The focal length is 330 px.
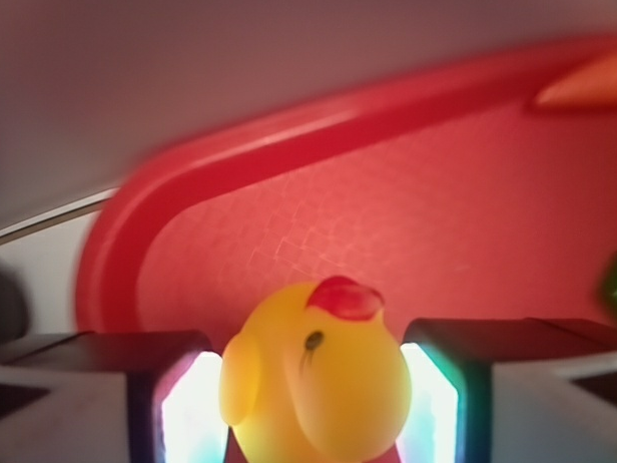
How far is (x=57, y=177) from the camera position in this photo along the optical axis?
118mm

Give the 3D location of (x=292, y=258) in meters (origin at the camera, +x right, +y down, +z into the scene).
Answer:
(-0.006, 0.011, 0.135)

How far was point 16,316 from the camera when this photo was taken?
0.12 m

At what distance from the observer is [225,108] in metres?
0.12

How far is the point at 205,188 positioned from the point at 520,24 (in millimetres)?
150

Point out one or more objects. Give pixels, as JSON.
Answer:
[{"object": "yellow duck", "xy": [315, 384]}]

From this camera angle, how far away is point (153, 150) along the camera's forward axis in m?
0.12

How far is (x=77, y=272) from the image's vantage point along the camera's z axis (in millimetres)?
112

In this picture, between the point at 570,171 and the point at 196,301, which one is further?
the point at 570,171

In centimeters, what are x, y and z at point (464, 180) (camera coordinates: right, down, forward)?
(6.9, -2.2, 14.8)

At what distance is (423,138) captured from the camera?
148mm

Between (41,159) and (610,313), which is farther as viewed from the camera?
(610,313)

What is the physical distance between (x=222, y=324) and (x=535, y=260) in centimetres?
13.9

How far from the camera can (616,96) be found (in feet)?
0.49

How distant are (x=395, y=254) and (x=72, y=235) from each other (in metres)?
0.14

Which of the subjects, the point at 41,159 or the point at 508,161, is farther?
the point at 508,161

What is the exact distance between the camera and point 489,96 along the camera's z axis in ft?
0.49

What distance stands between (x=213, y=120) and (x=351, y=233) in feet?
0.23
